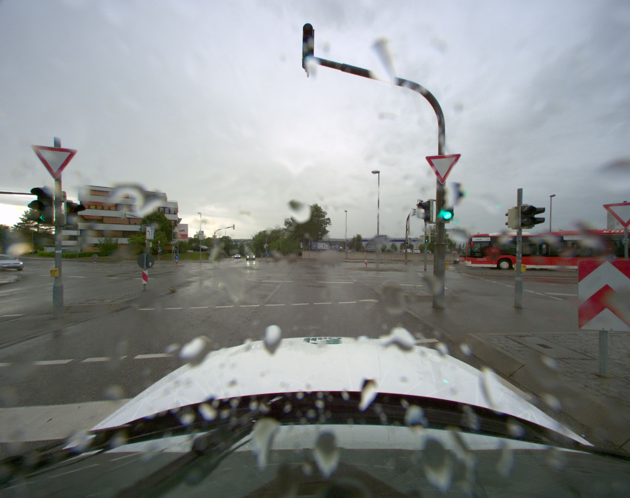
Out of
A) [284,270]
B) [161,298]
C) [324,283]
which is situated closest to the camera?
[161,298]

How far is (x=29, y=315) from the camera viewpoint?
597cm

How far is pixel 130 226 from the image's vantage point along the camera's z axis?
188 ft

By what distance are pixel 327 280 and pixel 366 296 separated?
4541 mm

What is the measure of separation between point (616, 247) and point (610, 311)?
1707cm

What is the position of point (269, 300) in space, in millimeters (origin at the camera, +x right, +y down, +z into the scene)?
(-1554, 1610, 7336)

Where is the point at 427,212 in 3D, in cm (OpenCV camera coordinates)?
(282, -91, 615)

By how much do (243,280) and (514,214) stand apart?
11602 millimetres

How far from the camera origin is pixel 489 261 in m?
19.2

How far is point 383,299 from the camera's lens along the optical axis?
715 cm

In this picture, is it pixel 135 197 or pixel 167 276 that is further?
pixel 135 197

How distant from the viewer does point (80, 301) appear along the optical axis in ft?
22.8

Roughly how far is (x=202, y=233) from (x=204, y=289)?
33.1 metres

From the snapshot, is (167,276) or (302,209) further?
(302,209)

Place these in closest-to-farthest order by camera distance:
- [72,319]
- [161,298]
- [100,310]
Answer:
1. [72,319]
2. [100,310]
3. [161,298]

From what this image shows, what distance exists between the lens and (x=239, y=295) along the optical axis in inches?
318

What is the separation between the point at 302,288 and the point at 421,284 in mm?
5319

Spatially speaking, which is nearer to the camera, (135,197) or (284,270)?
(284,270)

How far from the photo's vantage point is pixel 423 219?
6325 mm

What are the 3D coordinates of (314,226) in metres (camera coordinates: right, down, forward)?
(-0.96, -4.40, 48.67)

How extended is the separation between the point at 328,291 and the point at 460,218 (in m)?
4.78

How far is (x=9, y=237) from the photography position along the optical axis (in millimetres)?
79760

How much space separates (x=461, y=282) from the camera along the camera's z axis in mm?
11383
